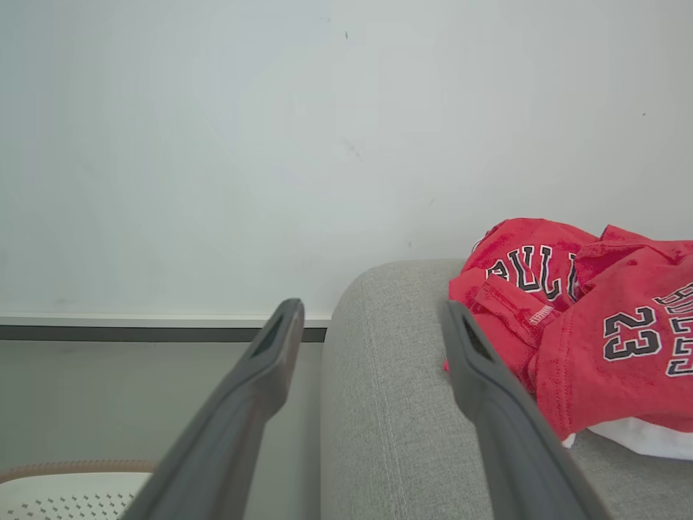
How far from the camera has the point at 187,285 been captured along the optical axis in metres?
0.741

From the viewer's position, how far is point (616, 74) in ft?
1.918

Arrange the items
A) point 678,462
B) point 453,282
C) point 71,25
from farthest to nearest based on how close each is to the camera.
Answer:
point 71,25
point 453,282
point 678,462

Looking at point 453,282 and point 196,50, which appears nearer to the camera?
point 453,282

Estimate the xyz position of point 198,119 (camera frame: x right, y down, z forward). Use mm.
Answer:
(-237, -225, 599)

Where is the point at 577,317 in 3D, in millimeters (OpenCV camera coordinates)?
(165, 40, 232)

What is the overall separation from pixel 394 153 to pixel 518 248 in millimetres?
349

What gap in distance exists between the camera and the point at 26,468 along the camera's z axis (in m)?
0.385

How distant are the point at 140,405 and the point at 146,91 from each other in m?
0.539

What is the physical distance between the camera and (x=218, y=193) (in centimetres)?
65.6

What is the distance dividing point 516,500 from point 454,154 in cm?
65.5

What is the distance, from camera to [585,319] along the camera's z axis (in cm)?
22.8

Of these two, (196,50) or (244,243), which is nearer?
(196,50)

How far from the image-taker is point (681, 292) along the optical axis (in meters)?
0.194

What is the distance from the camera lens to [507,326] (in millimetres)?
257

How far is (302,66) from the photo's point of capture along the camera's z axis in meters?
0.571

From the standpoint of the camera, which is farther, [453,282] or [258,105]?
[258,105]

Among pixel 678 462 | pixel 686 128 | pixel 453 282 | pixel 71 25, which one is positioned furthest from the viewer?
pixel 686 128

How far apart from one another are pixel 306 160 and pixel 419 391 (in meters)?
0.477

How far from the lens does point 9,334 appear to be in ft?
2.496

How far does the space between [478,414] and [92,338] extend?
0.924 meters

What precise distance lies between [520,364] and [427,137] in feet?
1.596

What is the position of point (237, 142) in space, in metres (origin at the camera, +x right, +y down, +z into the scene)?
(-0.183, -0.195, 0.619)
